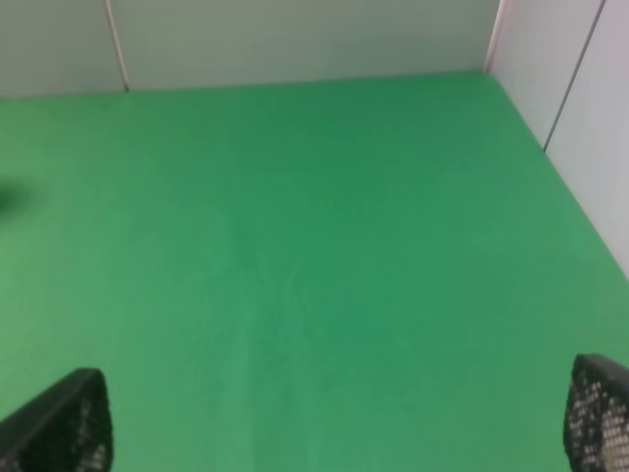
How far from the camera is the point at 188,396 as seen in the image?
39.0cm

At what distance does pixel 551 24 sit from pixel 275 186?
0.299 metres

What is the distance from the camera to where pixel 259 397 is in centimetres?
39.1

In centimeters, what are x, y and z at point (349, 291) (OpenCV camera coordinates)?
(2.9, 4.0, 45.8)

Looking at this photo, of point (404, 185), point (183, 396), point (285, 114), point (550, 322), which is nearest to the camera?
point (183, 396)

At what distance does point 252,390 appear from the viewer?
39.4cm

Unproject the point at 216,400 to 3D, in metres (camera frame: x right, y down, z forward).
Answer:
(-0.062, 0.105, 0.389)

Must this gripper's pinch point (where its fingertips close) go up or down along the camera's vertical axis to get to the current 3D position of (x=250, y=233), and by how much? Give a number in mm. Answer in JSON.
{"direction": "up", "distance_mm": 36}

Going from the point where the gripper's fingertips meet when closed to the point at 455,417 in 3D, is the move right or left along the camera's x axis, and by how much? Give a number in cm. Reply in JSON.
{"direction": "right", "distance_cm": 8.8}

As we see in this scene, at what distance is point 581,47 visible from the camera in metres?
0.514

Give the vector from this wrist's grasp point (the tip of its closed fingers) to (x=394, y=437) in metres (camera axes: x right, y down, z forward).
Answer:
(0.047, 0.093, 0.253)

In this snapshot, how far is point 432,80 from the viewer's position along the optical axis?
27.08 inches

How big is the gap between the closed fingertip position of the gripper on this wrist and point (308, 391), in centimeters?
28.4

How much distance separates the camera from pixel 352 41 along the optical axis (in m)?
0.653

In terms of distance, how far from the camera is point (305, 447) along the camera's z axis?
1.205 ft

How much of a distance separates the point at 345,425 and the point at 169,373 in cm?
12.3

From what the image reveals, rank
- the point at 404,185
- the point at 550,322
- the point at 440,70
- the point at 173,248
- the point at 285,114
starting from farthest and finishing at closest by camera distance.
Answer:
the point at 440,70
the point at 285,114
the point at 404,185
the point at 173,248
the point at 550,322

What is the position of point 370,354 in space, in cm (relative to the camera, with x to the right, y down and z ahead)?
(4.1, 8.0, 41.7)

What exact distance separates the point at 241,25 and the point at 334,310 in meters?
0.338

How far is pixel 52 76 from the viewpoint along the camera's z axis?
2.044ft

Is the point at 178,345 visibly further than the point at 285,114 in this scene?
No

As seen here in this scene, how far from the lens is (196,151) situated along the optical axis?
0.579 m

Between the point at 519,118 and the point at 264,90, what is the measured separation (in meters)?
0.277

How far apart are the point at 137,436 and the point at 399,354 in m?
0.181

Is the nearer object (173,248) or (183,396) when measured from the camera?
(183,396)

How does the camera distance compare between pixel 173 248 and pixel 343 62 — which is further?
pixel 343 62

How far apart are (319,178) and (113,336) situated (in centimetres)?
23.6
